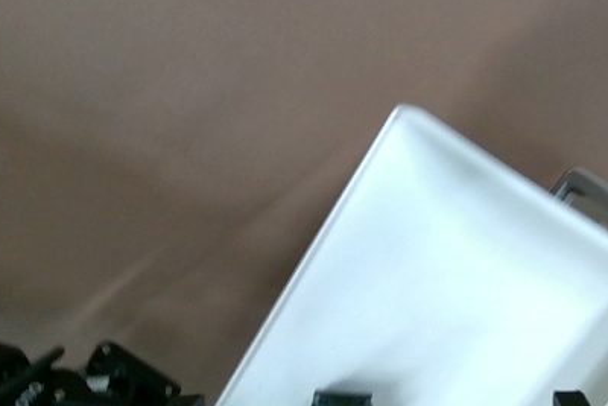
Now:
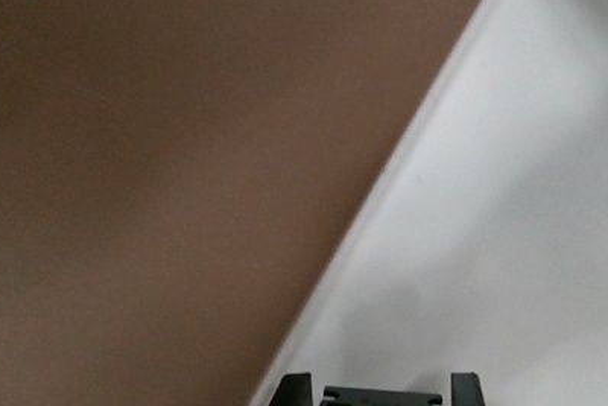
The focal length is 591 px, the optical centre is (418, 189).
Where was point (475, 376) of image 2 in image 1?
on the gripper
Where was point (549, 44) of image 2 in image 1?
[411, 171]
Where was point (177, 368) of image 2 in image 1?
[200, 319]
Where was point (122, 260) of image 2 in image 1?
[162, 246]
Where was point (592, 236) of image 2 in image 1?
[438, 276]
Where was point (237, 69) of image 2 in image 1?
[240, 118]
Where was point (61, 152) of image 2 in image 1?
[119, 173]
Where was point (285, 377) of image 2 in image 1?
on the gripper
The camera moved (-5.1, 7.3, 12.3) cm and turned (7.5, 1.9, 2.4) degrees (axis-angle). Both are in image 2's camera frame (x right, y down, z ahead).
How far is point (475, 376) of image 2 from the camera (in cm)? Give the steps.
Same point in image 1: it moves with the camera, so can't triangulate
Depth by eye ≈ 15.3 cm
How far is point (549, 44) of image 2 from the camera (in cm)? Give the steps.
Same point in image 1: (411, 171)
Lens distortion: small
Without the rotation = (411, 171) rotated by (-7.5, -1.9, -2.4) degrees = (392, 249)
Parallax in y = 249 − 44 = 205 px
Pixels from centre = 249 − 189 = 60 px
Depth = (focal length × move down − pixels from centre × move ahead) / parallax = (591 × 7.3 − 60 × 12.3) / 205 = (4314.3 − 738) / 205 = 3576.3 / 205 = 17.4 cm
